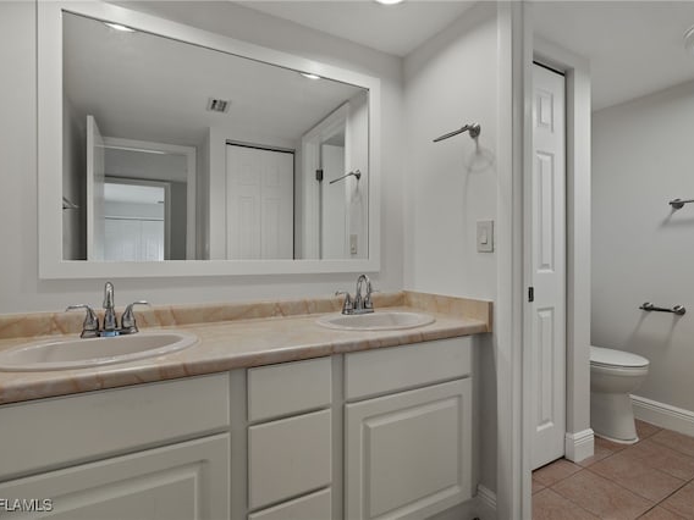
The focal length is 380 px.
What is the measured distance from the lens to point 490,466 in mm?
1553

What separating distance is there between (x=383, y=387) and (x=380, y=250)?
841mm

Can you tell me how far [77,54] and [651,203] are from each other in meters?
3.19

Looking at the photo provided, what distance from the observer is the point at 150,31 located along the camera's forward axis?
1509 millimetres

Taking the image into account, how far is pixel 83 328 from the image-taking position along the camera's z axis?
51.8 inches

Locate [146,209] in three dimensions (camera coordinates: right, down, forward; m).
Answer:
(-0.80, -0.20, 1.54)

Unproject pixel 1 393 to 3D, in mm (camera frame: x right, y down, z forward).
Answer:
(-739, 287, 843)

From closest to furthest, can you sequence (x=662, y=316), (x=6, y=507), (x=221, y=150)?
(x=6, y=507) < (x=221, y=150) < (x=662, y=316)

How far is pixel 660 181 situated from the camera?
2413mm

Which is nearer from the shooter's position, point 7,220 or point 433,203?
point 7,220

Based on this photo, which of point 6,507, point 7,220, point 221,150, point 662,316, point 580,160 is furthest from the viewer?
point 662,316

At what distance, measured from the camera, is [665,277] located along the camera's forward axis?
2378mm

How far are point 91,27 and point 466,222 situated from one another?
5.38 ft

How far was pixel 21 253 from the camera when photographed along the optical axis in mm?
1322

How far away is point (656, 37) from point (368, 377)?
84.9 inches

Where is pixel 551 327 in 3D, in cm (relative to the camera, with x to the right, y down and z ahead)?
(106, 35, 193)

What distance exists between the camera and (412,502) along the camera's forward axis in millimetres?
1391

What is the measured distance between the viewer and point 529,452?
148 centimetres

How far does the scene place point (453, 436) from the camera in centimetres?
149

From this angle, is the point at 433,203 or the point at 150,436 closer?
the point at 150,436

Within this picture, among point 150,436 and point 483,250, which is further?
point 483,250

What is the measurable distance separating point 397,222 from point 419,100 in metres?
0.64

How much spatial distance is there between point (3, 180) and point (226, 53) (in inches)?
37.5
